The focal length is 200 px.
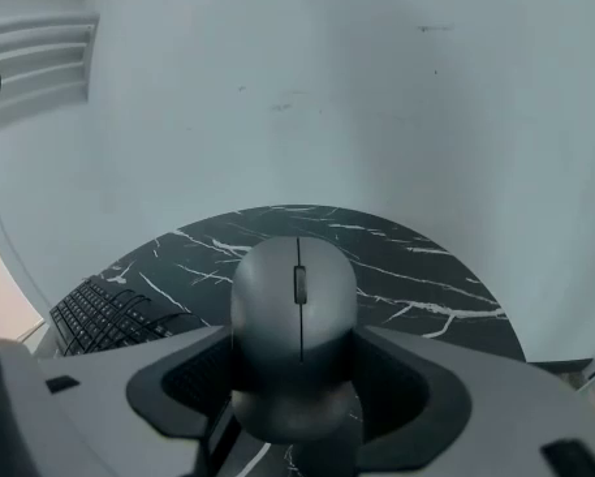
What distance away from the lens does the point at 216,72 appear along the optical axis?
461 mm

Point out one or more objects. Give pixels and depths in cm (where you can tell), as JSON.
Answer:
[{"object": "grey mouse", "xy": [293, 316], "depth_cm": 9.0}, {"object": "keyboard", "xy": [111, 312]}, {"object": "white-veined tabletop", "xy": [426, 263], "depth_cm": 29.8}]

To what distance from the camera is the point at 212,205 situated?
2.457 ft

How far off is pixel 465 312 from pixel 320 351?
0.24 metres

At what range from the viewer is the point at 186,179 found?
744 millimetres

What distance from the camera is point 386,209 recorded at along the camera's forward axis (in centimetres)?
47.7

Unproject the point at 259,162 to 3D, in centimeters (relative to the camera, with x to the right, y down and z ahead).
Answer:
(-11.5, -23.3, 57.0)

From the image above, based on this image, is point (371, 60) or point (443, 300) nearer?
point (443, 300)

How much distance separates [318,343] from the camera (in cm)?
9.1

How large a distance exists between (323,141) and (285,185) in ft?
0.56

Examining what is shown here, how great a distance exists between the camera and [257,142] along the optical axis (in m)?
0.54

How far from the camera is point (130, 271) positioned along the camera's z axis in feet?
1.19

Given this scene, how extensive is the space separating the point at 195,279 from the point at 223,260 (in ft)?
0.22

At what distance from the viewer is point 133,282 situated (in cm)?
33.1

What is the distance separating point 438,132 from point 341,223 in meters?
0.30

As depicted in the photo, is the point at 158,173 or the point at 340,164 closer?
the point at 340,164

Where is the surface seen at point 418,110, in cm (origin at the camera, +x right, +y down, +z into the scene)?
(26.1, -27.2, 33.8)

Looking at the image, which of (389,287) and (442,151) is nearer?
(389,287)
